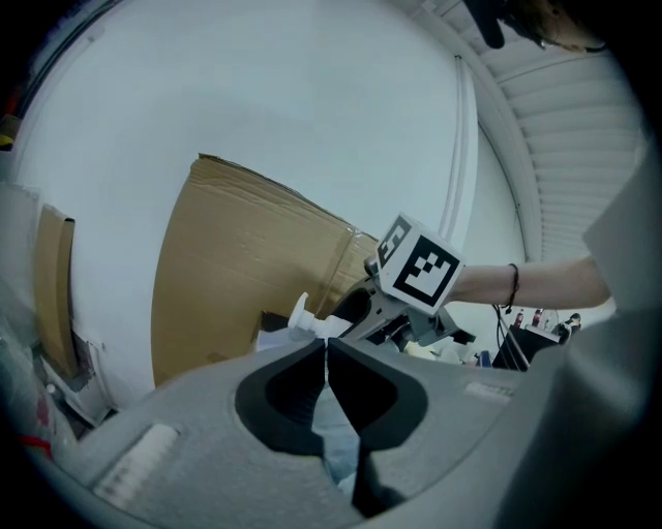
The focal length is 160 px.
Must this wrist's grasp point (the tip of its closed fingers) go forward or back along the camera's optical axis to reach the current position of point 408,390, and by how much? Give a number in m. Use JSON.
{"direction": "back", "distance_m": 0.062}

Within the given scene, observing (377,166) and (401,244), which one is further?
(377,166)

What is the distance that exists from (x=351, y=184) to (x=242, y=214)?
213mm

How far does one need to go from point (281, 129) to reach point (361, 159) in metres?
0.173

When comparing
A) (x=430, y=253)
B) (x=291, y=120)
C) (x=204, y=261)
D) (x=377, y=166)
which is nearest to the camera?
(x=430, y=253)

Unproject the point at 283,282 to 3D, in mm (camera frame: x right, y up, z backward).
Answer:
(-77, -33, -256)

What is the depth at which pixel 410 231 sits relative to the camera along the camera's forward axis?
0.409 ft

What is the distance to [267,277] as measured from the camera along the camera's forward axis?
0.809 feet

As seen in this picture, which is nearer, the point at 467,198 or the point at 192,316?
the point at 192,316

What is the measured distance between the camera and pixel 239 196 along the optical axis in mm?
215

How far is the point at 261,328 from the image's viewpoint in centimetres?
20.1

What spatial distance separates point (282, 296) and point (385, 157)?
376 millimetres

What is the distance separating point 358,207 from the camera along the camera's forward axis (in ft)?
1.014

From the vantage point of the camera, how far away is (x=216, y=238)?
213 mm

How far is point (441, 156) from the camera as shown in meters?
0.386

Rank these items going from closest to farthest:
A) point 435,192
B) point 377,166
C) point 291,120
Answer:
point 291,120
point 377,166
point 435,192

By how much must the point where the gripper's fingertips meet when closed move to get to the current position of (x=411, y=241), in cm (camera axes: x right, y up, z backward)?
(5.9, 7.1, -1.0)

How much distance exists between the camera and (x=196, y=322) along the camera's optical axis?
215 mm

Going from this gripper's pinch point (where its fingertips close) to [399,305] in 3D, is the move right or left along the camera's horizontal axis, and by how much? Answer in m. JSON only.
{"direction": "right", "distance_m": 0.060}

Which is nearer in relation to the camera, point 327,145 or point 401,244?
point 401,244

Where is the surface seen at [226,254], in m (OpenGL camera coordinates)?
(-0.164, 0.013, -0.221)

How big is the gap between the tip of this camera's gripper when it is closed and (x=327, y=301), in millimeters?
176

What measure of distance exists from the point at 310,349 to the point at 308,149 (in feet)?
1.057

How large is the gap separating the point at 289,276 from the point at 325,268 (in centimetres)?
6.4

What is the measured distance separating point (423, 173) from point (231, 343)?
1.994 ft

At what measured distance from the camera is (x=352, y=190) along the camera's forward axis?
0.984ft

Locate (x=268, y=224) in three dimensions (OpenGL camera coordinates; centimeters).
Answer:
(-9.7, 6.1, -23.6)
